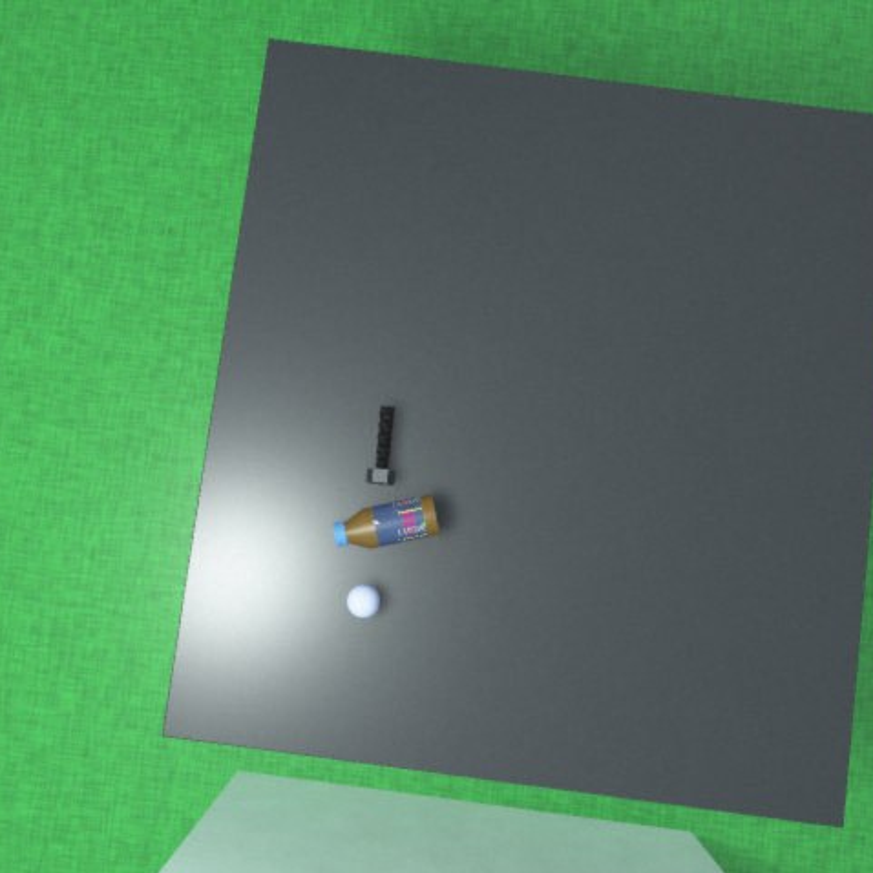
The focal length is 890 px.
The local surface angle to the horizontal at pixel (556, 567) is 0°.
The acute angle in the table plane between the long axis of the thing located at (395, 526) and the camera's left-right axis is 12°.
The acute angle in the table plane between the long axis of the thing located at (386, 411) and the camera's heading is 6°.
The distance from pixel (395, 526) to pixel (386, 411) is 0.145 metres.
